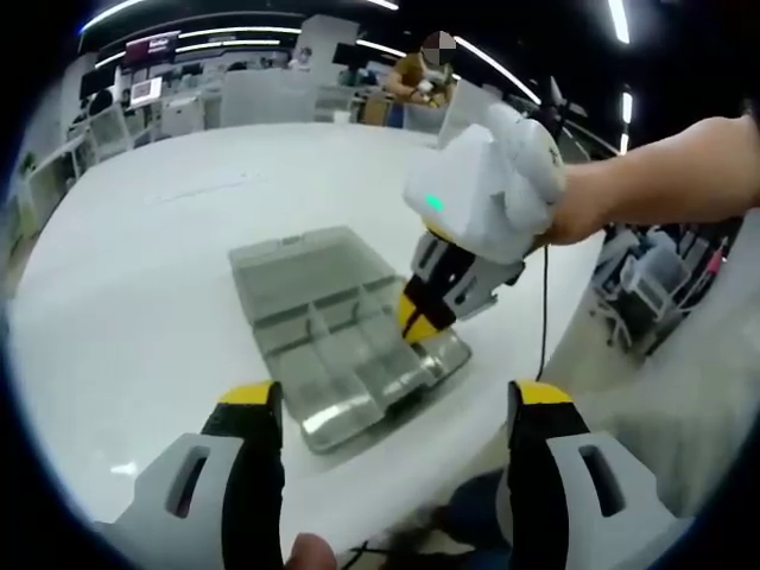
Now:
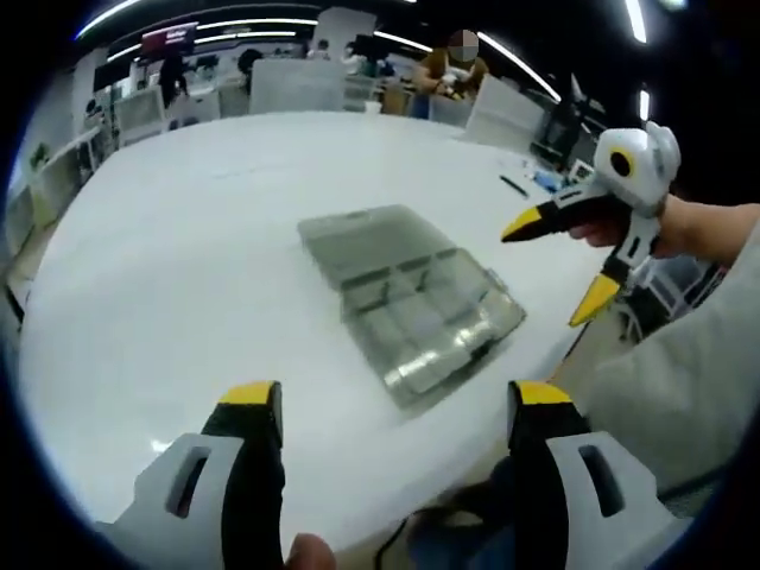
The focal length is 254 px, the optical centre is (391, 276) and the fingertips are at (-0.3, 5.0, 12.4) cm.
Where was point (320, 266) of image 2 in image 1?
[244, 299]
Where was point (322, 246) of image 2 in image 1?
[251, 276]
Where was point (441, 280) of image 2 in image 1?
[370, 315]
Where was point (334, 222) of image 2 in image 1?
[267, 249]
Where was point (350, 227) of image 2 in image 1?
[285, 253]
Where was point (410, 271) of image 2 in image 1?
[335, 305]
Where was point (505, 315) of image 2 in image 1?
[447, 353]
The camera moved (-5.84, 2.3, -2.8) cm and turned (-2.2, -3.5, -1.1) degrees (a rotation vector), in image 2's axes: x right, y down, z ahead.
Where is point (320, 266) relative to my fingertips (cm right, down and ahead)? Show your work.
Match in image 1: (244, 299)
Lens distortion: too large to triangulate
Depth by eye: about 24.5 cm
Right of the camera: about -7.1 cm
Down from the camera: about -1.0 cm
From the fingertips = (right, down, depth) - fingertips = (-7.1, -1.0, 24.5) - (-0.3, 5.0, 12.4) = (-6.8, -6.0, 12.1) cm
Between the fingers? no
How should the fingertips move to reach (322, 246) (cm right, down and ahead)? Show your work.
Match in image 1: (251, 276)
Lens distortion: too large to triangulate
Depth by eye: about 28.3 cm
Right of the camera: about -7.9 cm
Down from the camera: about -3.5 cm
From the fingertips = (right, down, depth) - fingertips = (-7.9, -3.5, 28.3) - (-0.3, 5.0, 12.4) = (-7.6, -8.5, 15.9) cm
Between the fingers? no
